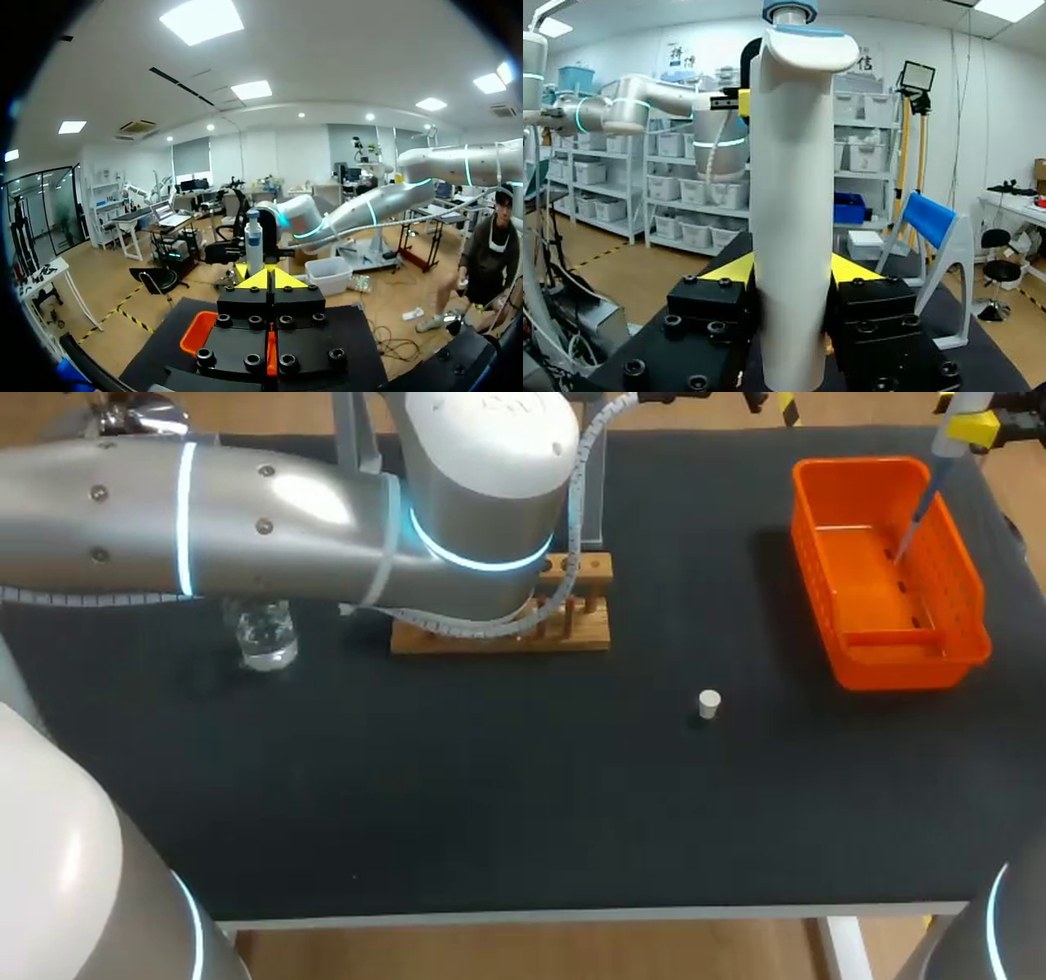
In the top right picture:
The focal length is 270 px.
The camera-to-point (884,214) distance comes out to 2.40m.
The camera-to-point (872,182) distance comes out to 2.59m.
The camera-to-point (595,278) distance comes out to 1.73m.
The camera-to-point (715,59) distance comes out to 2.66m.
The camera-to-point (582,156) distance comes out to 2.92m.
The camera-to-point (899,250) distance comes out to 0.86m.
